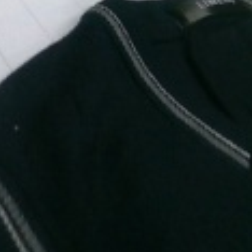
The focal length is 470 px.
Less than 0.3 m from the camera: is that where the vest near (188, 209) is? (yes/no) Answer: Yes.
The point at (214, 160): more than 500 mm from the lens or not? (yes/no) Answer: No.
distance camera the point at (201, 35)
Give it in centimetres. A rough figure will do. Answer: I'd estimate 28 cm.
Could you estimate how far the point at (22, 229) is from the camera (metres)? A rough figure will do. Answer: Roughly 0.16 m.
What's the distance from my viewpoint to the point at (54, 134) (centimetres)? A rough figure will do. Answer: 19 cm or so.
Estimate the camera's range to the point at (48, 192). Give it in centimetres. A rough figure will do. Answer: 17 cm from the camera.
